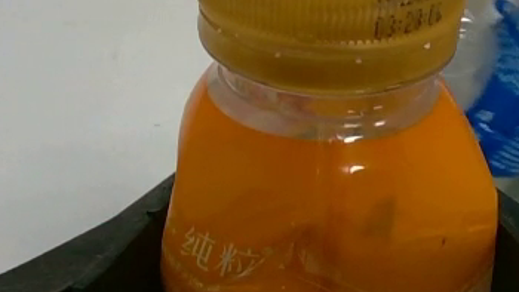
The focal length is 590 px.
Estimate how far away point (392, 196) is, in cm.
9.3
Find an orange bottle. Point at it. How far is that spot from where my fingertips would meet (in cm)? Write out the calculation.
Where the fingertips would meet: at (326, 184), depth ≈ 14.9 cm
Orange bottle: at (328, 246), depth ≈ 9.1 cm
Ahead = object depth - fingertip depth = 9.1 - 14.9 = -5.8 cm
Right of the fingertips ≈ 0.1 cm
Down from the fingertips ≈ 0.1 cm
Straight-line distance = sqrt(ahead^2 + right^2 + down^2) = sqrt((-5.8)^2 + 0.1^2 + 0.1^2) = 5.8 cm
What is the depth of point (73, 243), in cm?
9.6
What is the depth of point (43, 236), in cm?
46.8
